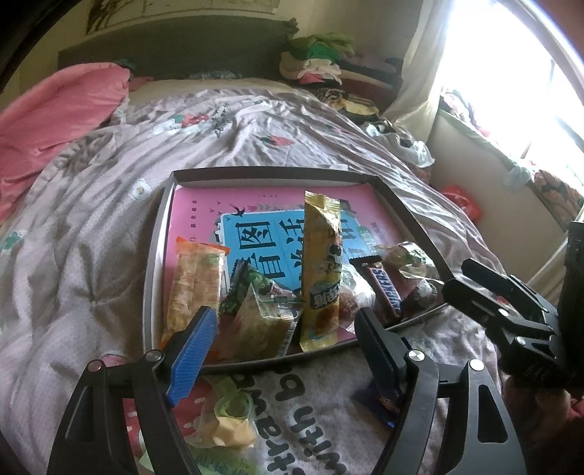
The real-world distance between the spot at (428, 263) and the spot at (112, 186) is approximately 0.392 m.
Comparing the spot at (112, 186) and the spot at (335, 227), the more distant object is the spot at (112, 186).
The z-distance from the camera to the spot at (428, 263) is 0.206 m.
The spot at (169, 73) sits 1.191 m from the camera.
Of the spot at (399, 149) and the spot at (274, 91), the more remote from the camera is the spot at (399, 149).
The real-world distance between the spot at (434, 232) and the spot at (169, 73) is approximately 2.011 m.
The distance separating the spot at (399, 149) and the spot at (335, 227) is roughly 1.269 m.
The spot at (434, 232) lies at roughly 0.298 m from the camera.
